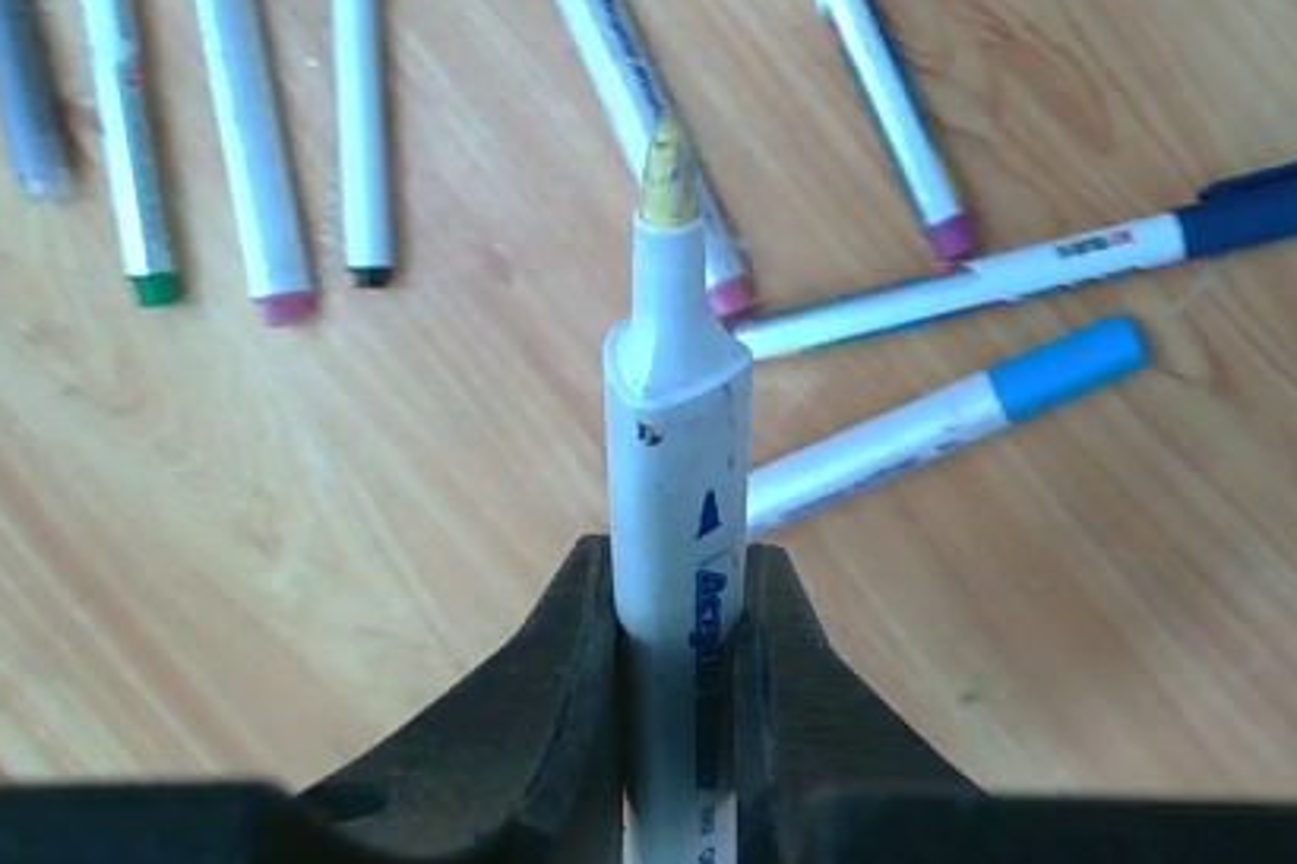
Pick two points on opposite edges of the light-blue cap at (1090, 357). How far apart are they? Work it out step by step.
Actual size ≈ 3.1 cm
Opposite edges: (1000, 397), (1142, 335)
Apparent size = √((1142 - 1000)² + (397 - 335)²) = 155 px
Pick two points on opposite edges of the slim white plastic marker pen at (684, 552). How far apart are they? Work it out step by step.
Actual size ≈ 1.2 cm
Opposite edges: (612, 552), (744, 552)
Apparent size = 744 - 612 = 132 px
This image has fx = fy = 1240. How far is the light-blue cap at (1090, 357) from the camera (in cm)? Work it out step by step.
Distance = focal length · actual size / apparent size = 1240 · 3.1 / 155 = 24.8 cm
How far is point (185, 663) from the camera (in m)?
0.305
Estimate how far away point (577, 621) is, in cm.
11.5
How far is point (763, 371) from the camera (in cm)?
27.1
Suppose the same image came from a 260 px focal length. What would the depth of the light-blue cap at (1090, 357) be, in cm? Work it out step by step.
Distance = focal length · actual size / apparent size = 260 · 3.1 / 155 = 5.2 cm
